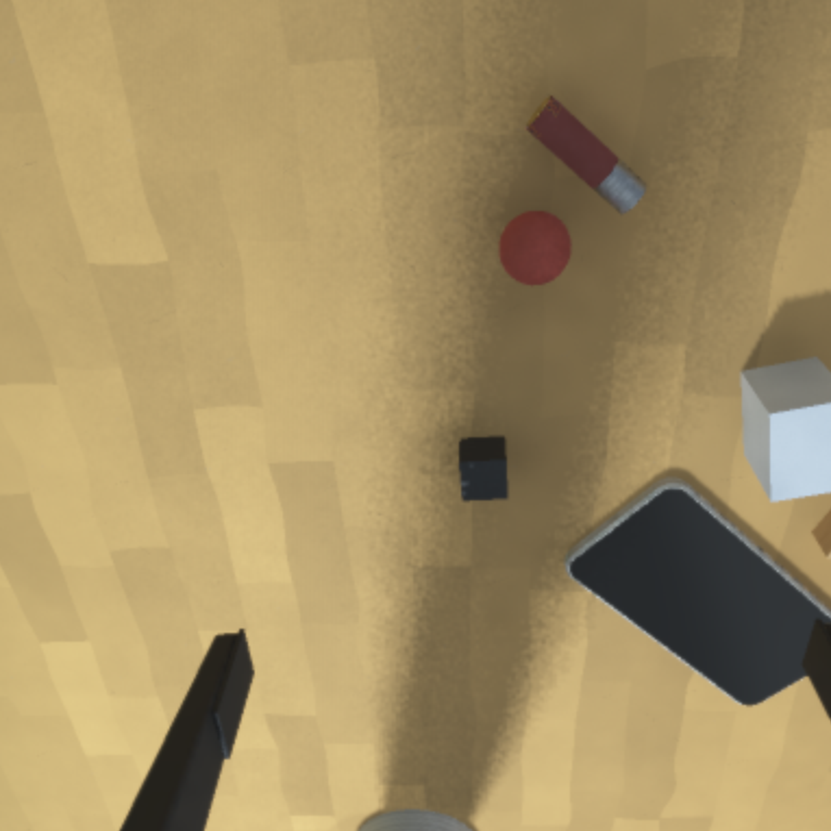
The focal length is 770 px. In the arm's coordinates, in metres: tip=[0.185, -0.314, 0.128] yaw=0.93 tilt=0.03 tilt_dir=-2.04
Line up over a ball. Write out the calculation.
Ball: at (536, 246)
Spot straight below the gripper: (496, 252)
Gap right in the picture ≈ 0.014 m
Gap up in the picture ≈ 0.010 m
Picture right, in the arm's axes = (cos(yaw), sin(yaw)) = (cos(0.93), sin(0.93)) = (0.598, 0.802)
Picture up, in the arm's axes = (-sin(yaw), cos(yaw)) = (-0.802, 0.598)
Move = gap right · picture right + gap up · picture up = 0.014 · (0.598, 0.802) + 0.010 · (-0.802, 0.598) = (0.000, 0.017) m
Goal = tip + move = (0.185, -0.314) + (0.000, 0.017) = (0.185, -0.297) m
Length of the move = √(0.000² + 0.017²) = 0.017 m
Lined up before moving (within 0.02 m)? 0.017 < 0.02, so yes
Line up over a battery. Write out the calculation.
Battery: at (586, 155)
Spot straight below the gripper: (496, 252)
Gap right in the picture ≈ 0.033 m
Gap up in the picture ≈ 0.040 m
Picture right, in the arm's axes = (cos(yaw), sin(yaw)) = (cos(0.93), sin(0.93)) = (0.598, 0.802)
Picture up, in the arm's axes = (-sin(yaw), cos(yaw)) = (-0.802, 0.598)
Move = gap right · picture right + gap up · picture up = 0.033 · (0.598, 0.802) + 0.040 · (-0.802, 0.598) = (-0.012, 0.050) m
Goal = tip + move = (0.185, -0.314) + (-0.012, 0.050) = (0.173, -0.264) m
Length of the move = √((-0.012)² + 0.050²) = 0.051 m
Lined up before moving (within 0.02 m)? 0.051 ≥ 0.02, so no
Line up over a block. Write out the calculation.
Block: at (797, 429)
Spot straight below the gripper: (496, 252)
Gap right in the picture ≈ 0.121 m
Gap up in the picture ≈ -0.064 m
Picture right, in the arm's axes = (cos(yaw), sin(yaw)) = (cos(0.93), sin(0.93)) = (0.598, 0.802)
Picture up, in the arm's axes = (-sin(yaw), cos(yaw)) = (-0.802, 0.598)
Move = gap right · picture right + gap up · picture up = 0.121 · (0.598, 0.802) + (-0.064) · (-0.802, 0.598) = (0.124, 0.059) m
Goal = tip + move = (0.185, -0.314) + (0.124, 0.059) = (0.309, -0.255) m
Length of the move = √(0.124² + 0.059²) = 0.137 m
Lined up before moving (within 0.02 m)? 0.137 ≥ 0.02, so no
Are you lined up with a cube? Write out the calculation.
Cube: at (484, 468)
Spot straight below the gripper: (496, 252)
Gap right in the picture ≈ -0.006 m
Gap up in the picture ≈ -0.093 m
Picture right, in the arm's axes = (cos(yaw), sin(yaw)) = (cos(0.93), sin(0.93)) = (0.598, 0.802)
Picture up, in the arm's axes = (-sin(yaw), cos(yaw)) = (-0.802, 0.598)
Move = gap right · picture right + gap up · picture up = -0.006 · (0.598, 0.802) + (-0.093) · (-0.802, 0.598) = (0.071, -0.060) m
Goal = tip + move = (0.185, -0.314) + (0.071, -0.060) = (0.256, -0.374) m
Length of the move = √(0.071² + (-0.060)²) = 0.093 m
Lined up (within 0.02 m)? 0.093 ≥ 0.02, so no
